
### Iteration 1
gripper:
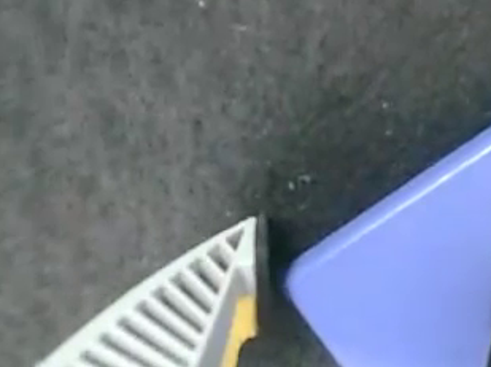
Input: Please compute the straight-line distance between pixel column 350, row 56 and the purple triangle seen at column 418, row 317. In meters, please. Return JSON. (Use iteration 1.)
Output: {"estimate_m": 0.041}

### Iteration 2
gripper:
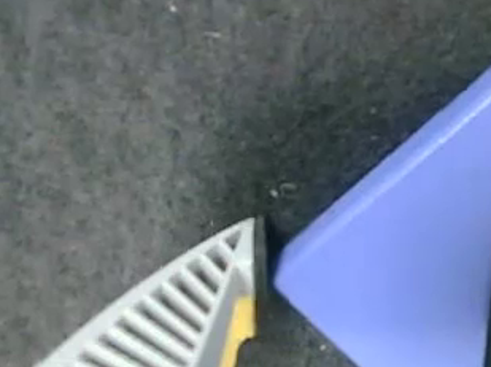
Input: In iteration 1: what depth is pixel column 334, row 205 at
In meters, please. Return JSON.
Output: {"estimate_m": 0.115}

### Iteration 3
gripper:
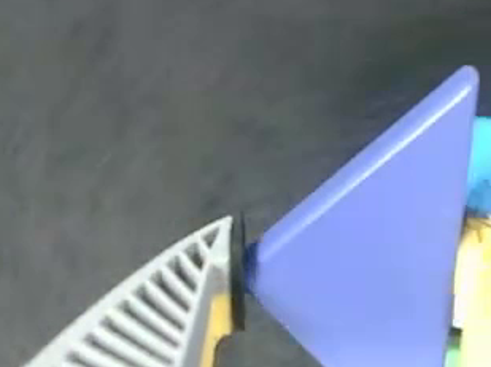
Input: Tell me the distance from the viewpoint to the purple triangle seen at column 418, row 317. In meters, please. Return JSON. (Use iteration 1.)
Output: {"estimate_m": 0.110}
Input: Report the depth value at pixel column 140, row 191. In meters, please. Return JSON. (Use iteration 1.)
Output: {"estimate_m": 0.118}
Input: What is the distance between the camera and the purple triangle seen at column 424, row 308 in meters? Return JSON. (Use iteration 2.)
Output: {"estimate_m": 0.108}
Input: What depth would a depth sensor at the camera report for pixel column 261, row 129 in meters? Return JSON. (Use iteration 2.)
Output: {"estimate_m": 0.108}
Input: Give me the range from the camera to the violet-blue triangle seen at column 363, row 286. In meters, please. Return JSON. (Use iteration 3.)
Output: {"estimate_m": 0.117}
